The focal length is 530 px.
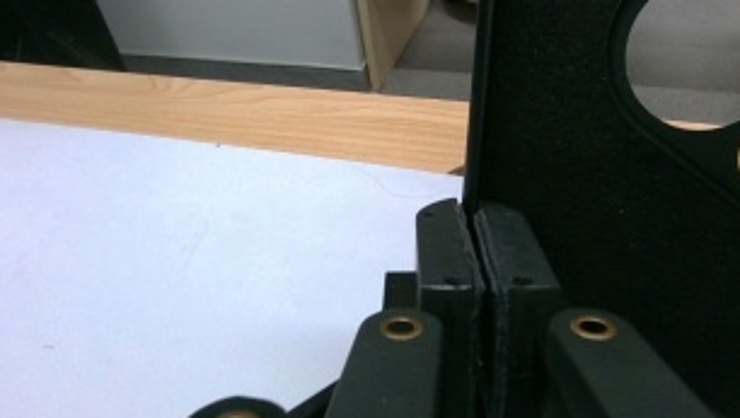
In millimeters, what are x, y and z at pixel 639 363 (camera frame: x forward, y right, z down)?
(57, 31, 18)

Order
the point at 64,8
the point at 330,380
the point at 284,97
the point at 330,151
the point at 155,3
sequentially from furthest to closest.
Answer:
the point at 155,3 → the point at 64,8 → the point at 284,97 → the point at 330,151 → the point at 330,380

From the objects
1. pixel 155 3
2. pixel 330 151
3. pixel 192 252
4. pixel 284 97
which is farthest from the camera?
pixel 155 3

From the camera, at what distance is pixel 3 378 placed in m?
0.210

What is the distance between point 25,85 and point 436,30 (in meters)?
1.500

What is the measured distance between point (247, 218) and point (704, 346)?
203 millimetres

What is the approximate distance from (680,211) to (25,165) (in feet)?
1.112

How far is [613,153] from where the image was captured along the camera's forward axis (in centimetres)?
9.4

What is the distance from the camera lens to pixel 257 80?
158.9cm

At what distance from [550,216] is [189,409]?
149mm

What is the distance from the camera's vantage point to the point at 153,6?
1547 mm

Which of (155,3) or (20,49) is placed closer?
(20,49)

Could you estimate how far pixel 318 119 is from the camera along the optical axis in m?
0.348

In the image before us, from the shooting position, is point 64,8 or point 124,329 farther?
point 64,8

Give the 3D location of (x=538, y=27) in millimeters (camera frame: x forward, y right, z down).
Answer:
(92, 30, -33)

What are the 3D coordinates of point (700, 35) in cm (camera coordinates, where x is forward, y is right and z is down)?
(153.7, 102.6, -54.3)

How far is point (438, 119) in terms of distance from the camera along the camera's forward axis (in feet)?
1.088

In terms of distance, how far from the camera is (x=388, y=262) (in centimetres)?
22.4

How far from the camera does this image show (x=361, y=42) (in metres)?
1.422

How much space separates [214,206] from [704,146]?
0.737 ft

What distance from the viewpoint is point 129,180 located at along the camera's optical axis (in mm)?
294

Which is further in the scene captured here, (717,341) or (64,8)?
(64,8)

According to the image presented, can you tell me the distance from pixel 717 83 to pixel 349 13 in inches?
39.76
